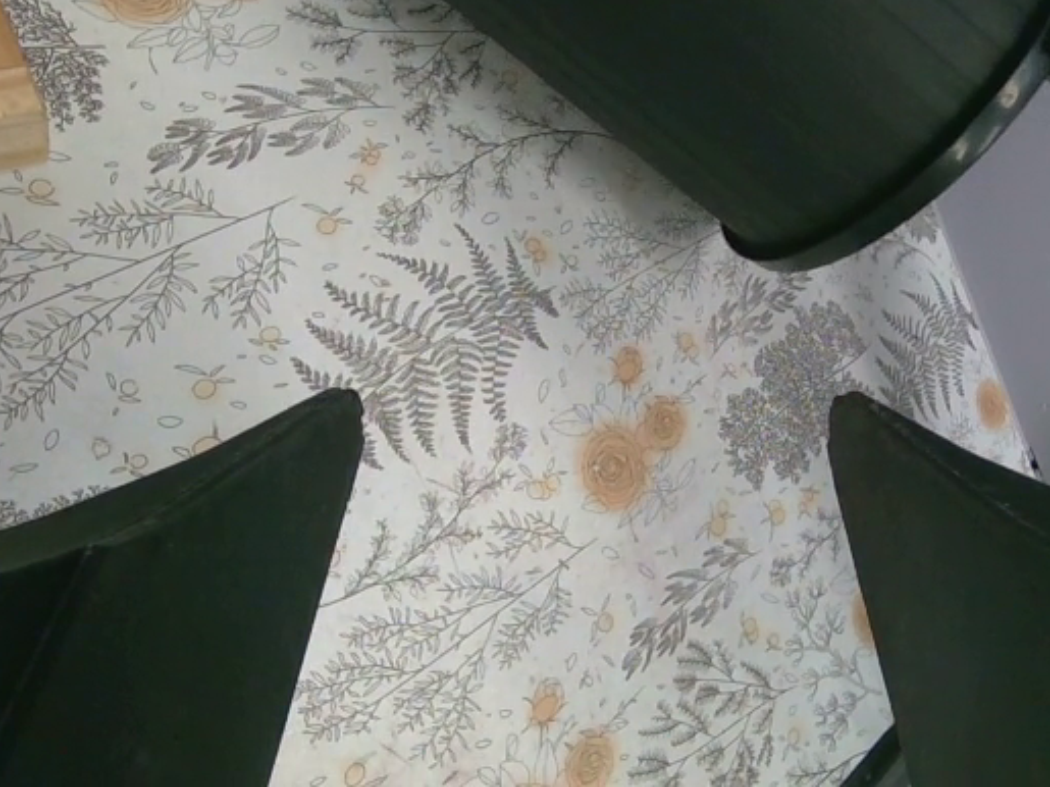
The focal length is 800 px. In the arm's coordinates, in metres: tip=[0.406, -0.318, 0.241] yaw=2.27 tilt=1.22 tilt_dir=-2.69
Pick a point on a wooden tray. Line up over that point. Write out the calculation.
Wooden tray: at (1, 125)
Going straight down, the gripper lands at: (288, 471)
Gap right in the picture ≈ -0.113 m
Gap up in the picture ≈ 0.104 m
Picture right, in the arm's axes = (cos(yaw), sin(yaw)) = (cos(2.27), sin(2.27)) = (-0.644, 0.765)
Picture up, in the arm's axes = (-sin(yaw), cos(yaw)) = (-0.765, -0.644)
Move = gap right × picture right + gap up × picture up = -0.113 × (-0.644, 0.765) + 0.104 × (-0.765, -0.644) = (-0.007, -0.153) m
New position = tip + move = (0.406, -0.318) + (-0.007, -0.153) = (0.399, -0.471) m
Length of the move = √((-0.007)² + (-0.153)²) = 0.153 m
Lined up before the move (within 0.02 m)? 0.153 ≥ 0.02, so no
